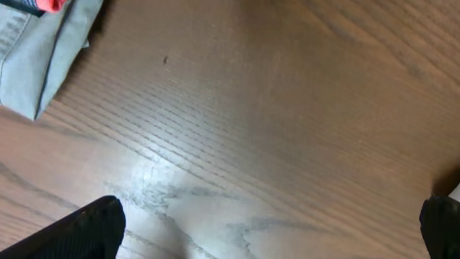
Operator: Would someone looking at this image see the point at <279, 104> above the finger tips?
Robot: Yes.
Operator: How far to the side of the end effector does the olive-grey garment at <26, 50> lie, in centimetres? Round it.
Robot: Left by 18 cm.
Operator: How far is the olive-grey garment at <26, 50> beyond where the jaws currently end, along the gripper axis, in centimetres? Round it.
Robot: Approx. 15 cm.
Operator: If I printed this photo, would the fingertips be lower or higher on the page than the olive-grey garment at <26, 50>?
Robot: Lower.
